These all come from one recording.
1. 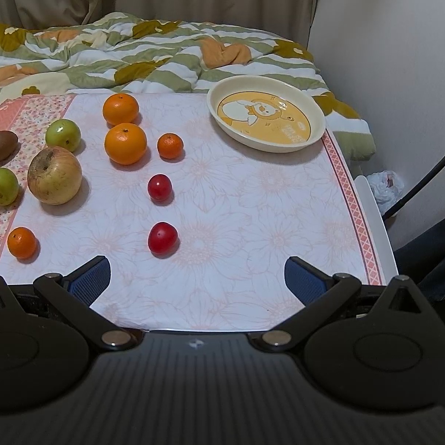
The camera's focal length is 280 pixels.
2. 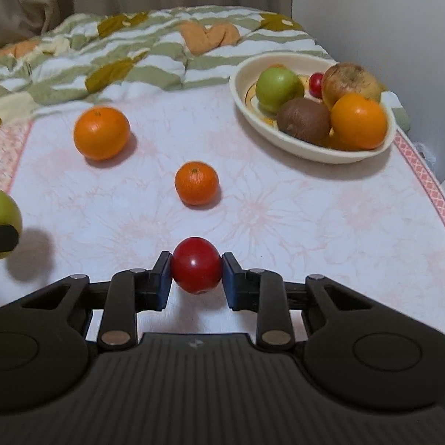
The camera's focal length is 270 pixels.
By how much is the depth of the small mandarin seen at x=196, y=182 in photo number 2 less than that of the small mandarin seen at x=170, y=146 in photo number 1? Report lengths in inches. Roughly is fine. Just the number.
6
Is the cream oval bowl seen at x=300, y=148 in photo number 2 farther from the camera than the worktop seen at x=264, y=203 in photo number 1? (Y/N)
N
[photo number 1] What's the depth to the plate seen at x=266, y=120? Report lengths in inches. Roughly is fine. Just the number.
17
